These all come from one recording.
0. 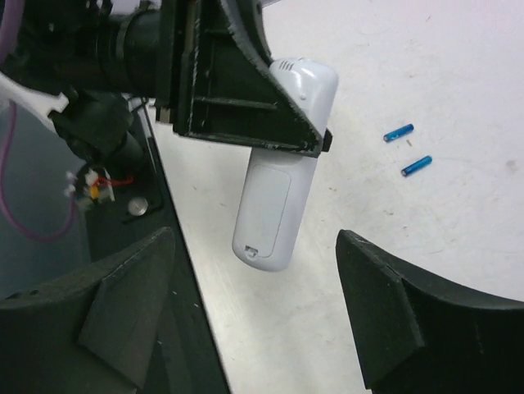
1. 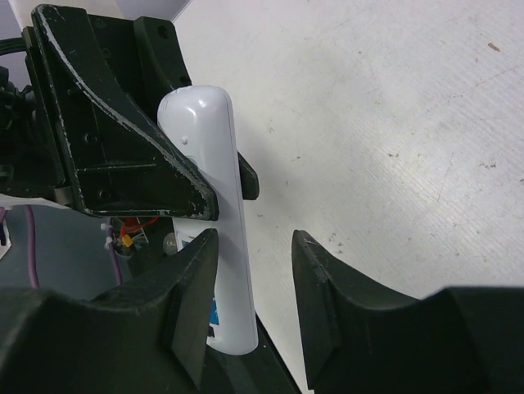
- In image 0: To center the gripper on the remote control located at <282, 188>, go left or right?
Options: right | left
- right
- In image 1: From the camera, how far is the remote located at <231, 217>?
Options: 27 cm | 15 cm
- 15 cm
